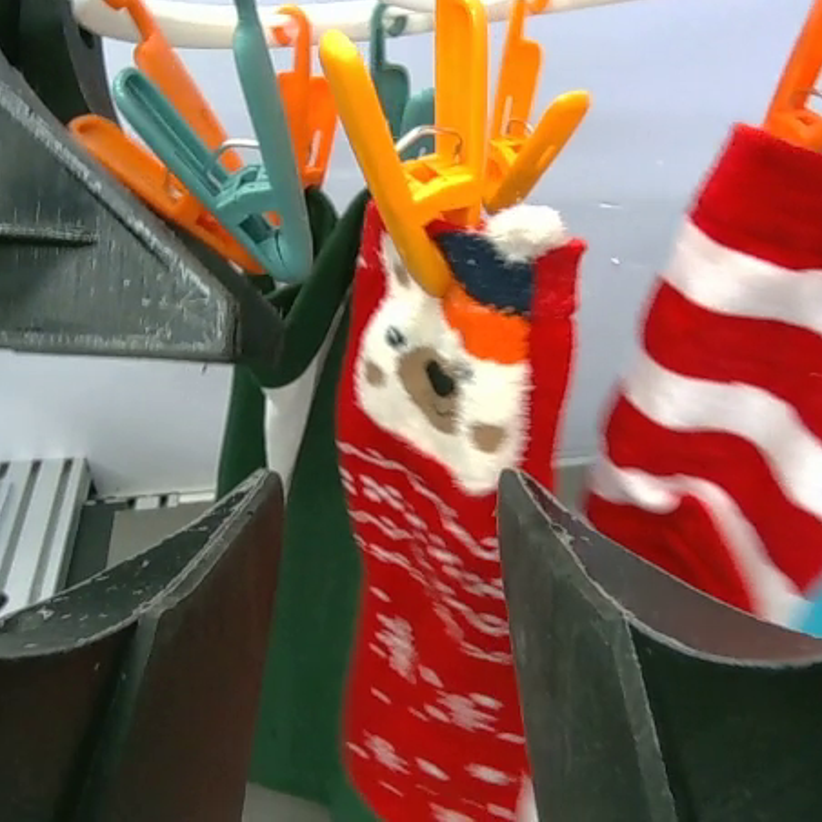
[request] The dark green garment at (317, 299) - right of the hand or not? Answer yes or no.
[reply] no
